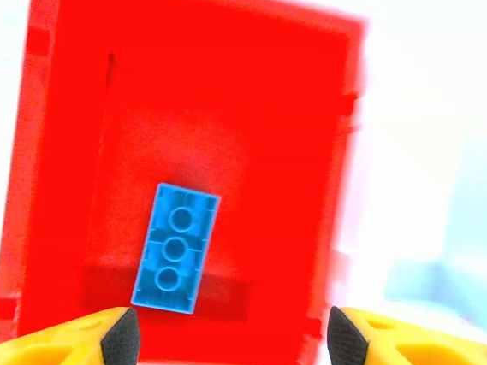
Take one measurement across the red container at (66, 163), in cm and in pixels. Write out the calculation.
Actual size ≈ 11.5 cm
Opposite edges: (11, 164), (338, 204)
Size in pixels = √((338 - 11)² + (204 - 164)²) = 329 px
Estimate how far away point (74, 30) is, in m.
0.122
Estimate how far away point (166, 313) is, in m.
0.193
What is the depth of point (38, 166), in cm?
11.0
